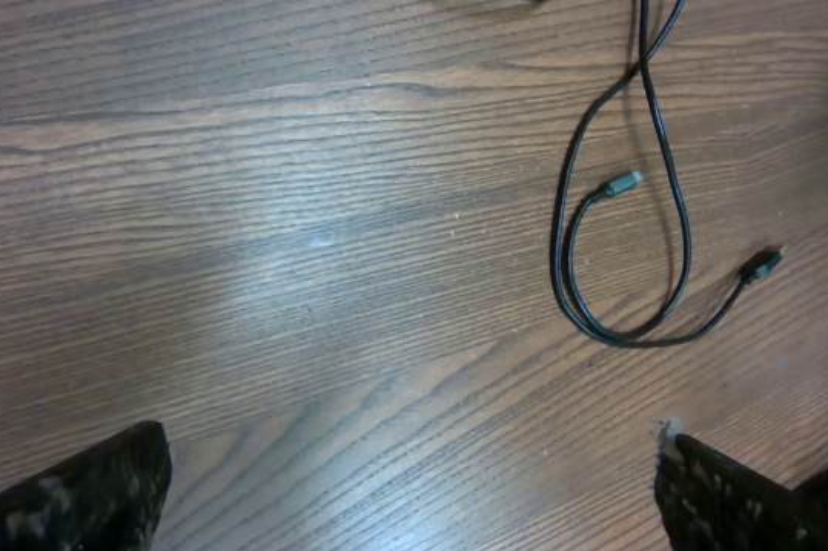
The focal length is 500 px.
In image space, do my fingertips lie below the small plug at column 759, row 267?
yes
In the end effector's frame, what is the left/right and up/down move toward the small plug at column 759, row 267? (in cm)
right by 25.8 centimetres, then down by 8.7 centimetres
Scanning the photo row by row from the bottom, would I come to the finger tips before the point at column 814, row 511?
no
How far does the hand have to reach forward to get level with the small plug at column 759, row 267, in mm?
271 millimetres
